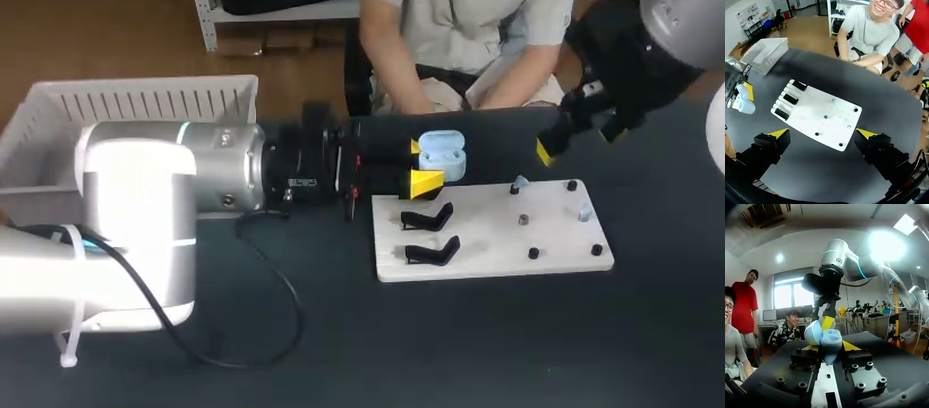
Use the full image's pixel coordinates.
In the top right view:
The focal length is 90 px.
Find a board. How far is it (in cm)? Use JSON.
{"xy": [818, 112], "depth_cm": 29.1}
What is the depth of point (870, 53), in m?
0.63
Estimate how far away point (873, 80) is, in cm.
33.6
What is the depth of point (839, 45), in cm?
58.7
